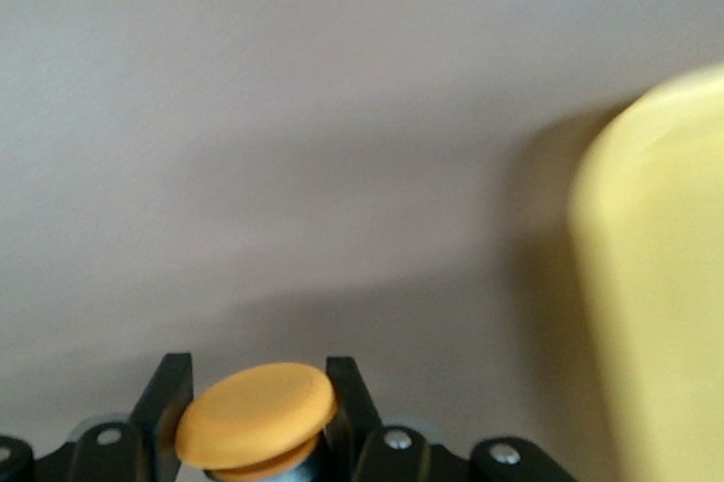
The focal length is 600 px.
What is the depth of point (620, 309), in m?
0.226
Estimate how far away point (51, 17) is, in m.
0.209
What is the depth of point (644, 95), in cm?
22.0
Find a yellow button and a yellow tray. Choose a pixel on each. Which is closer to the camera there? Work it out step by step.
Yellow button: pixel (250, 419), depth: about 12.9 cm
Yellow tray: pixel (684, 192), depth: about 22.3 cm
Compare the depths: 12.9 < 22.3
Answer: yellow button
